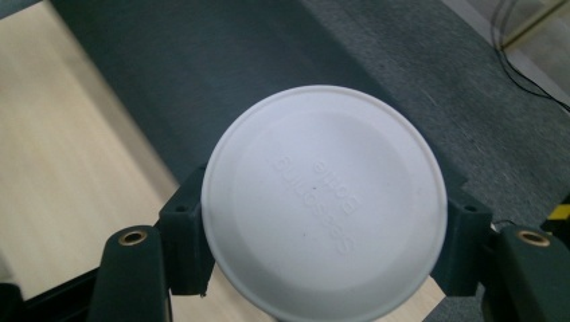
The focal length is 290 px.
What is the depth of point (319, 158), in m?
0.085
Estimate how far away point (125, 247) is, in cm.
6.6
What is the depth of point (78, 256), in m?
0.423
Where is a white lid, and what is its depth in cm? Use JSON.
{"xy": [326, 199], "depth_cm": 8.2}
